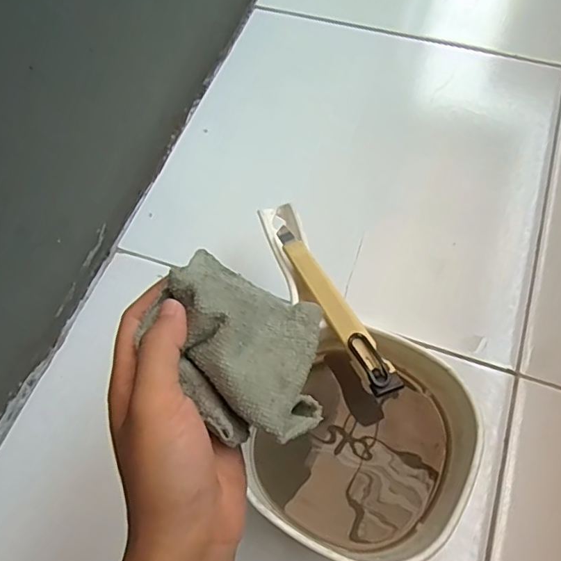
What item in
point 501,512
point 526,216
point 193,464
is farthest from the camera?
point 526,216

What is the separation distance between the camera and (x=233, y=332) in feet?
0.795

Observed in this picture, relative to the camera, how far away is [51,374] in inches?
18.78

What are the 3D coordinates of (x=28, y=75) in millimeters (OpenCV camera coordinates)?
(-185, -151, 384)

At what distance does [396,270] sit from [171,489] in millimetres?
386

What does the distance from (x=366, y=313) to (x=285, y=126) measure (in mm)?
256

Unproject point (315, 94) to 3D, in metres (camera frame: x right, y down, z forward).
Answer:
(0.042, -0.223, 0.635)

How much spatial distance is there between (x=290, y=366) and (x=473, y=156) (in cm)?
47.3

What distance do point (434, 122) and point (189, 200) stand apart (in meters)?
0.306

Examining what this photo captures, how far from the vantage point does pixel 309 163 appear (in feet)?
2.021

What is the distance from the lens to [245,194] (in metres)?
0.598

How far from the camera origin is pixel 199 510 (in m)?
0.213

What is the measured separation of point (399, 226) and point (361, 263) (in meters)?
0.087

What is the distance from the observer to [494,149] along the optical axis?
2.031 ft

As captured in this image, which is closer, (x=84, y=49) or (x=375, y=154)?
(x=84, y=49)

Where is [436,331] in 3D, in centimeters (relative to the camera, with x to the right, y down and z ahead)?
(15.1, 4.9, 51.7)

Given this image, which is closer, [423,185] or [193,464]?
[193,464]

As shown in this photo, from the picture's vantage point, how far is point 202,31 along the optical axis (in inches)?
24.32

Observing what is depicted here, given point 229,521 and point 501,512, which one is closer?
point 229,521

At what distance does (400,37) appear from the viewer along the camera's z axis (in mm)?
639

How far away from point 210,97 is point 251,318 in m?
0.458

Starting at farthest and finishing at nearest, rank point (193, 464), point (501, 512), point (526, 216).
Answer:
point (526, 216) → point (501, 512) → point (193, 464)

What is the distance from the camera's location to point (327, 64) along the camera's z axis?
64.1 cm
